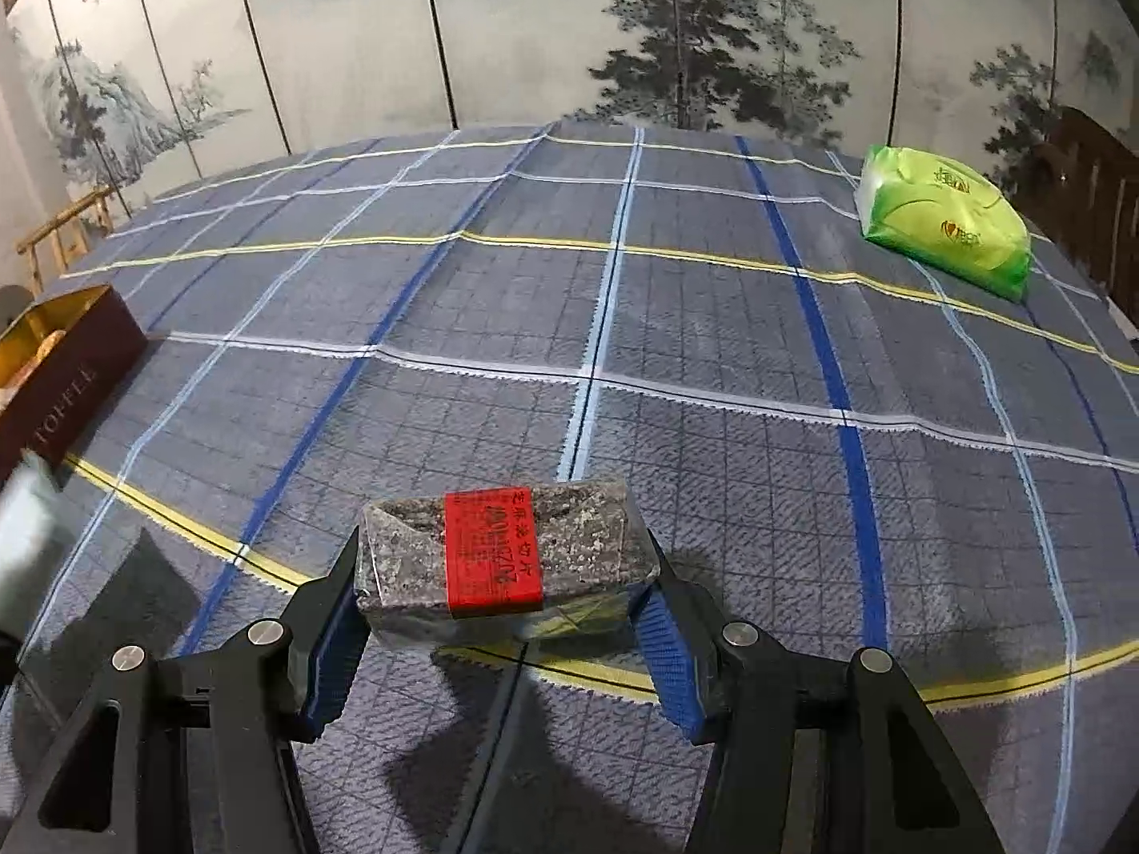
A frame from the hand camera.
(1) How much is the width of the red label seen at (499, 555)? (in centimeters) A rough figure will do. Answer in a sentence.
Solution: The red label seen at (499, 555) is roughly 2 cm across.
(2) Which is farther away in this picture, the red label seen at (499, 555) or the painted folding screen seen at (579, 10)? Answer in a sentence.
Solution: Between the red label seen at (499, 555) and the painted folding screen seen at (579, 10), the object deeper in the scene is the painted folding screen.
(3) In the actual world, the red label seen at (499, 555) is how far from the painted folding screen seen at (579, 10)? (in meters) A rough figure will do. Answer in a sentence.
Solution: A straight line from the red label seen at (499, 555) to the painted folding screen seen at (579, 10) would be 1.01 m long.
